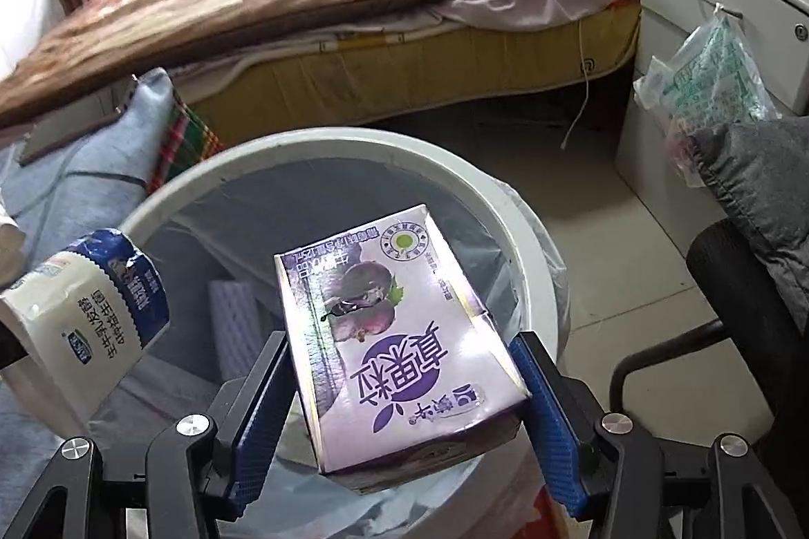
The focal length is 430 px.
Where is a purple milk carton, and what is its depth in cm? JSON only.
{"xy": [410, 383], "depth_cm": 9.4}
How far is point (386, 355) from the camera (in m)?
0.10
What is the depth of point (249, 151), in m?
0.25
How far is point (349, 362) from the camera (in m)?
0.10
